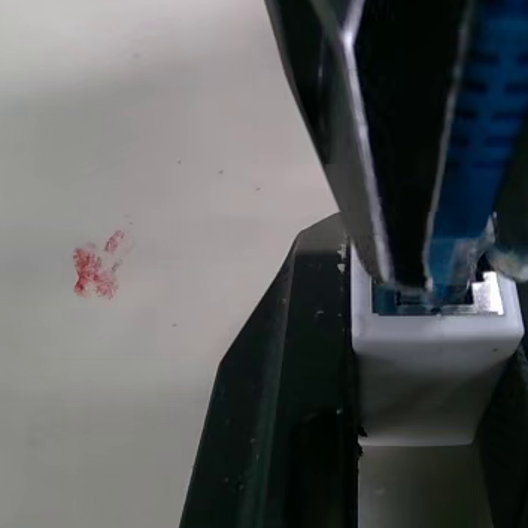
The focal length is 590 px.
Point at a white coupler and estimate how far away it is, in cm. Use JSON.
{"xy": [436, 355], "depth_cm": 6.7}
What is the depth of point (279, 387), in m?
0.060
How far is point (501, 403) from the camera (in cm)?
6.9
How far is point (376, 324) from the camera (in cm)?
6.6
